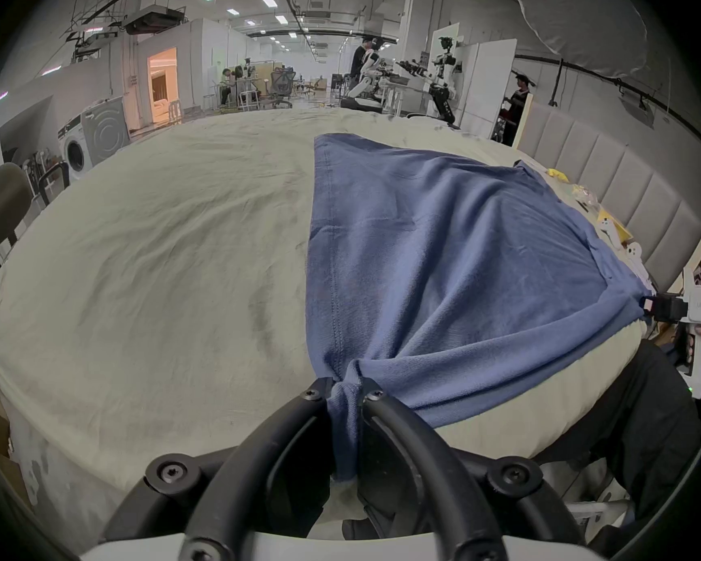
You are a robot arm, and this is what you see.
Query: So how far away from us is the spot at pixel x=261, y=313 in this picture (cm)?
Result: 12.8cm
Query: Camera-to-spot at pixel x=145, y=285 range (cm)?
Result: 12.8cm
Query: Which sits further from the lens, the spot at pixel x=243, y=95 or the spot at pixel x=164, y=336?
Result: the spot at pixel x=243, y=95
Query: How far off is the spot at pixel x=288, y=339 from whoever took this picture (cm)?
Result: 12.0cm
Query: Please report the distance between the lens and the spot at pixel x=497, y=409. Measure in cm.
Result: 10.3cm
Query: How far do you reckon the spot at pixel x=288, y=339 is from the spot at pixel x=243, y=95 (cm)?
Result: 636.9cm
